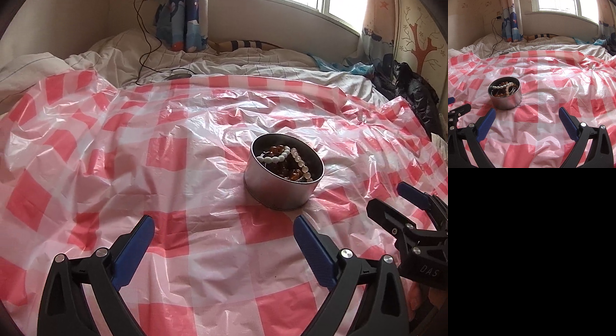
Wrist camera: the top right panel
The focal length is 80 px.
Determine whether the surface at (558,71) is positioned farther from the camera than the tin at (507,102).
yep
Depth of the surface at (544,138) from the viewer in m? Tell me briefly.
Depth: 0.131 m.
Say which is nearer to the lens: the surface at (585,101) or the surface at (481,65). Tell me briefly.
The surface at (585,101), I think.
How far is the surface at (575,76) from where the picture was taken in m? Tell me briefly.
0.271 m.
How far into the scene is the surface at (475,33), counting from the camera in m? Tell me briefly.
The depth is 0.699 m.
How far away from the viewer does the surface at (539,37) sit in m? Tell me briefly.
0.847 m from the camera.
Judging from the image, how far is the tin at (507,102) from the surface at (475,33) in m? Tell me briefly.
roughly 1.125 m
